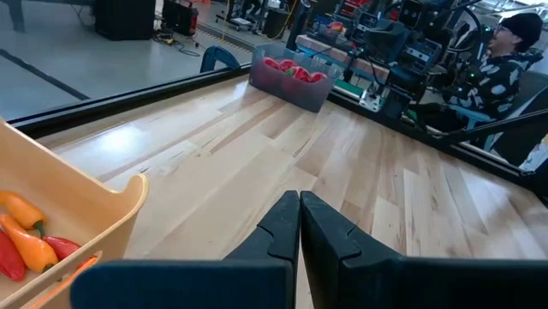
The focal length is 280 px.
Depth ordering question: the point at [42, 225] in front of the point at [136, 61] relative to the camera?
yep
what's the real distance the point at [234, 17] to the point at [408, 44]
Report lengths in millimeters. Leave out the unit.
5887
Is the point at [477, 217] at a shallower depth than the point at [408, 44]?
yep
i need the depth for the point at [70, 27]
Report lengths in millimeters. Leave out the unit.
3064
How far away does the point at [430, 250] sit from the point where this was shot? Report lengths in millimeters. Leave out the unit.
339
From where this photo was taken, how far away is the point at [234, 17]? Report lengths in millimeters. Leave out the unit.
5671
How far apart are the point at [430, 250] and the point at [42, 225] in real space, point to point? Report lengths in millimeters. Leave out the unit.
398
